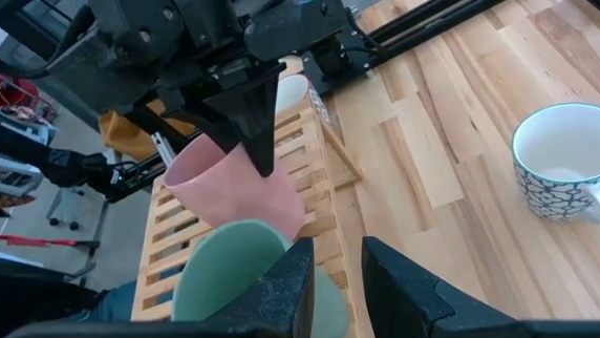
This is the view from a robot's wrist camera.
Estimate how far the blue-patterned mug near <571, 141> sits to the left or right of the gripper tips. Roughly is fine.
Answer:
right: 10 inches
how far is the blue-patterned mug near <571, 141> in front of gripper along the direction its pointing
Roughly is fine.
Answer:
9 inches
How far left/right must the TCP travel to sit in line with the pink mug near <214, 182>? Roughly is fine.
Answer:
left: 3 inches
The pink mug near <214, 182>: still ahead of the fingertips after they advance 9 inches in the direction they face? True or false?
Answer:
false
